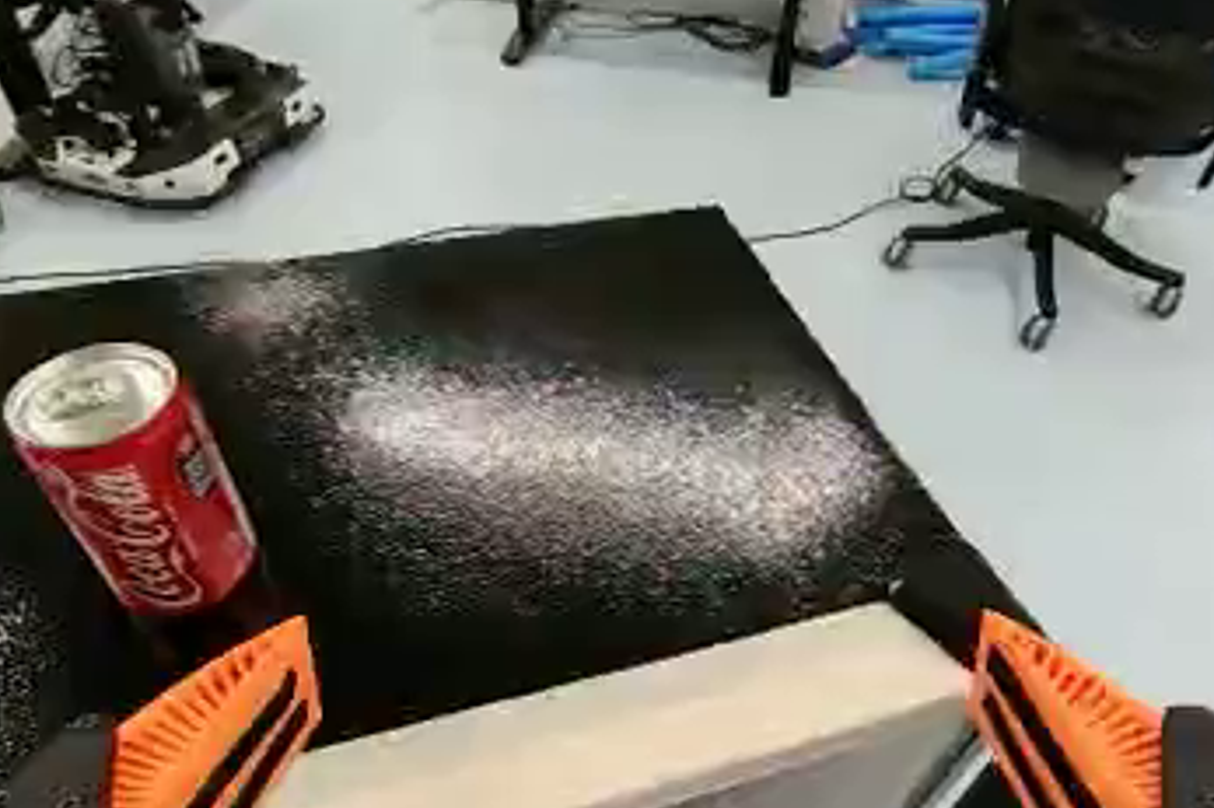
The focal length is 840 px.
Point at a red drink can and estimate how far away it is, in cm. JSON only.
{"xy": [106, 428], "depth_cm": 29.3}
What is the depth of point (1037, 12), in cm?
163.8
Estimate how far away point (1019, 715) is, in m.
0.158
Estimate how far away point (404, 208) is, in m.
2.090
